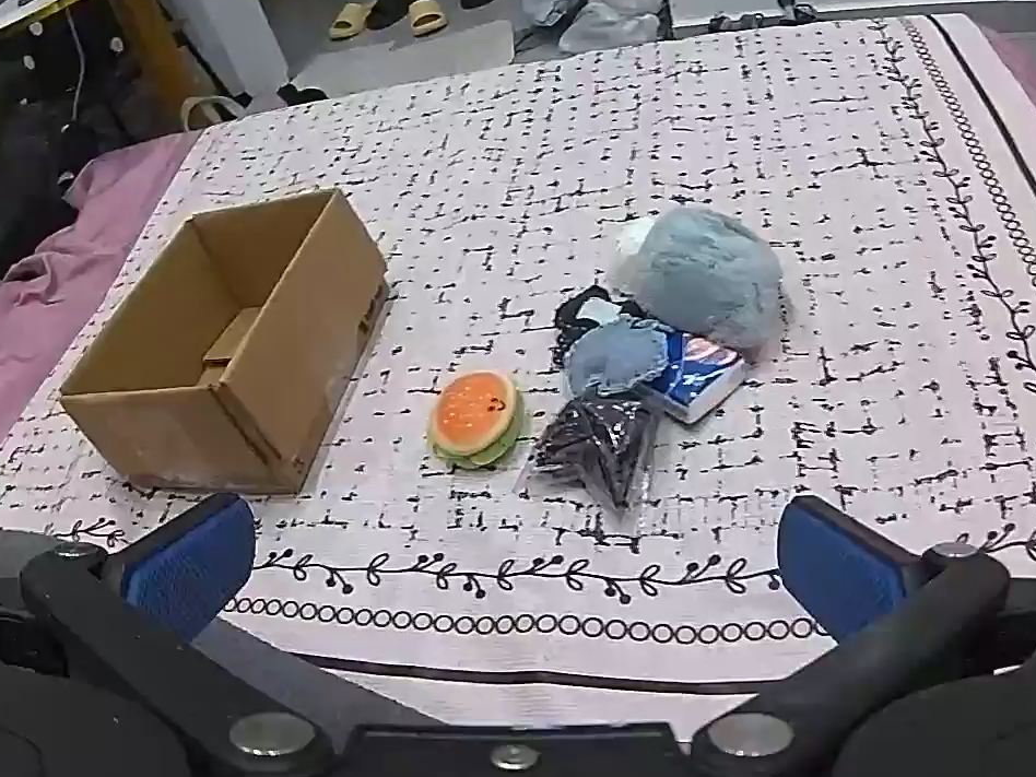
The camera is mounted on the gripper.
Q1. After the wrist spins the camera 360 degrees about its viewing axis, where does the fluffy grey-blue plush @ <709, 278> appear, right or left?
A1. Right.

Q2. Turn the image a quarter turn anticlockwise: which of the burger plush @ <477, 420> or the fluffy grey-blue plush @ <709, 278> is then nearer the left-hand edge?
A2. The fluffy grey-blue plush.

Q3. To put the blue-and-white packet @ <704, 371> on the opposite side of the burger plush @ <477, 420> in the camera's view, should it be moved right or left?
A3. Left.

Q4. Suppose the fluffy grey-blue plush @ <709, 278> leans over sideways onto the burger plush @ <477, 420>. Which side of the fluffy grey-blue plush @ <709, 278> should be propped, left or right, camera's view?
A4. Left.

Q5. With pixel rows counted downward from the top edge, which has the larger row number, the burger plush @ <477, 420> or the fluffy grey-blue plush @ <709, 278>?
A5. The burger plush.

